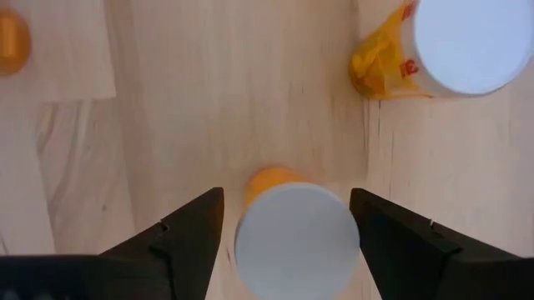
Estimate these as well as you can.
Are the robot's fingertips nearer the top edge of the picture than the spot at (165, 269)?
Yes.
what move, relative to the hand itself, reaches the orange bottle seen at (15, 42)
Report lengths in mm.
Measured from the fingertips in the gripper frame, the orange bottle seen at (15, 42) lies 138 millimetres left, 60 millimetres up and 51 millimetres forward.
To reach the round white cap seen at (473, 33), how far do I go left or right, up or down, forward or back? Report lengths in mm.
Using the gripper's own axes, the move from the fingertips to the round white cap seen at (473, 33) is 60 millimetres right, 61 millimetres up and 4 millimetres forward.
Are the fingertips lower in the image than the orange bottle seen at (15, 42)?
Yes.
